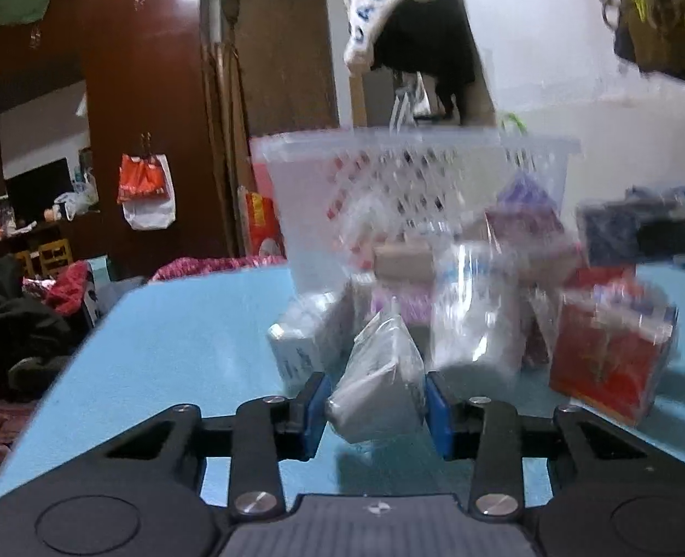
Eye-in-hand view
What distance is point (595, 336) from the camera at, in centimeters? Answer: 15.8 centimeters
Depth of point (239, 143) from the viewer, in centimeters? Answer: 264.7 centimeters
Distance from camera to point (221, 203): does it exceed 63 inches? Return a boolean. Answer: true
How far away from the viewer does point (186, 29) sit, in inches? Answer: 79.7 inches
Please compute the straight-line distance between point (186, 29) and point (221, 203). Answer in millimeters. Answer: 1156 millimeters
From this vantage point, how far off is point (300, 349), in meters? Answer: 0.197 meters
